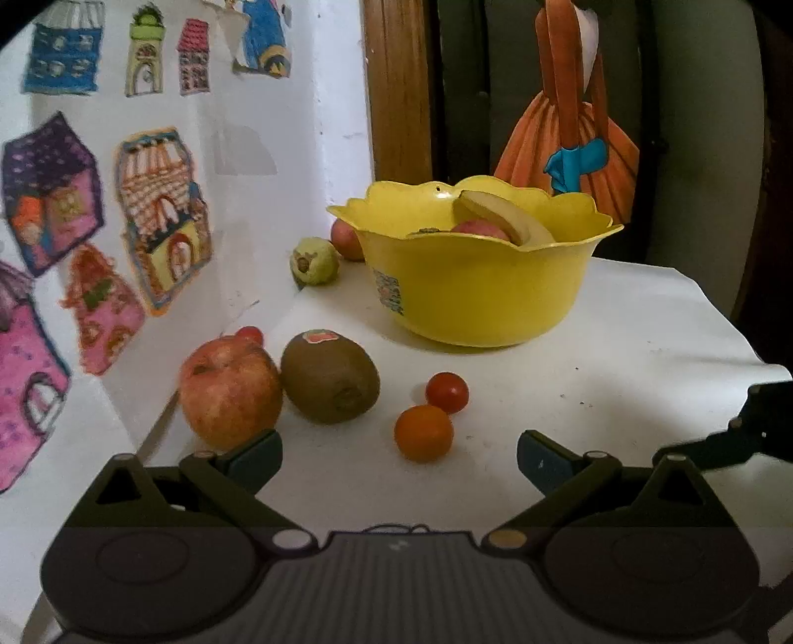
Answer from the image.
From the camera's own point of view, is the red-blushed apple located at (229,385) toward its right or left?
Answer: left
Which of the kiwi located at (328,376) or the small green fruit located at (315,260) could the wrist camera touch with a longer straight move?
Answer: the small green fruit
